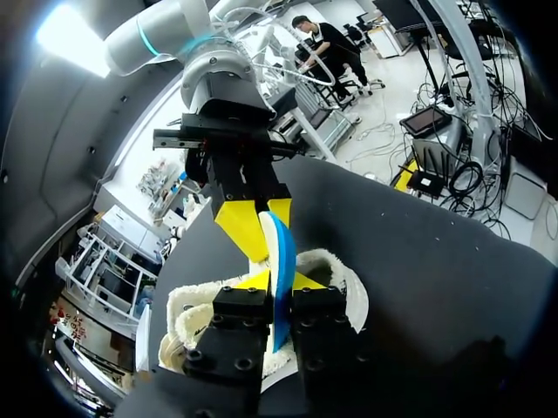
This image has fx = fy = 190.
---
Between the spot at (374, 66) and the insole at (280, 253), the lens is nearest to the insole at (280, 253).
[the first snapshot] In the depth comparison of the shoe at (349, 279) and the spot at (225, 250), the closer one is the shoe at (349, 279).
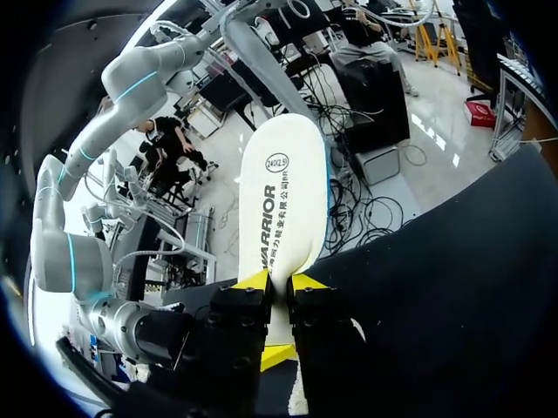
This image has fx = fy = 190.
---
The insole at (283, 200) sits 12.6 cm from the camera.
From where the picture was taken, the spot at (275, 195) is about 13.0 cm away.
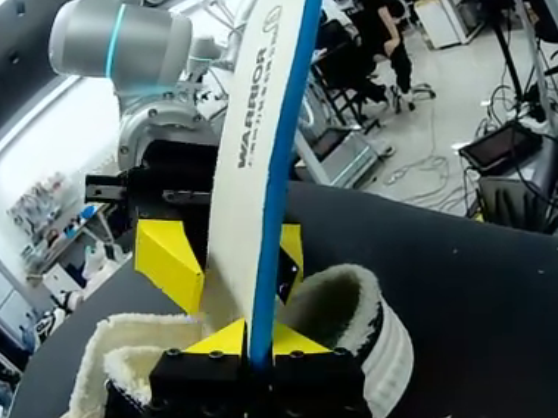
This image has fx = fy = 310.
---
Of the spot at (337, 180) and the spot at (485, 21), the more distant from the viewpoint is the spot at (485, 21).
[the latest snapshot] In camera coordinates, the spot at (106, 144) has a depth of 395.5 cm.
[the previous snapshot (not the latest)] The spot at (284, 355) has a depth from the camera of 12.1 cm.
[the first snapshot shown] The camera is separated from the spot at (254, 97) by 16.0 cm.
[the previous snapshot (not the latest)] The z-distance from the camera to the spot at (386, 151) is 80.4 cm.
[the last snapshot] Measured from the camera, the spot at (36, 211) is 356.0 cm away.
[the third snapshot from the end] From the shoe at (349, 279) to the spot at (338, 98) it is 266.8 cm.
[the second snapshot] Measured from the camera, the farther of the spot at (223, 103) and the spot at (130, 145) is the spot at (130, 145).
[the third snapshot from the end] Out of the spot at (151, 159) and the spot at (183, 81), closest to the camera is the spot at (183, 81).
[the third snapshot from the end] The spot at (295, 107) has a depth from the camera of 121.0 cm.
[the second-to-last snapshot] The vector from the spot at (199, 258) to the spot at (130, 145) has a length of 404.7 cm.
